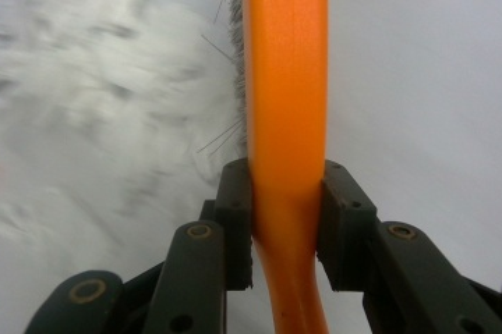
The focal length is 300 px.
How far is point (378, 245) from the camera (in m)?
0.070
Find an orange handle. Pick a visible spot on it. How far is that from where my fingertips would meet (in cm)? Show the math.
Where the fingertips would meet: pixel (278, 184), depth ≈ 11.2 cm
Orange handle: pixel (285, 24), depth ≈ 8.0 cm
Ahead = object depth - fingertip depth = 8.0 - 11.2 = -3.2 cm
Right of the fingertips ≈ -0.1 cm
Down from the fingertips ≈ -4.4 cm
Total distance = sqrt(ahead^2 + right^2 + down^2) = sqrt((-3.2)^2 + (-0.1)^2 + (-4.4)^2) = 5.4 cm
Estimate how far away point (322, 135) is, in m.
0.087
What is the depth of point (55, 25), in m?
0.177
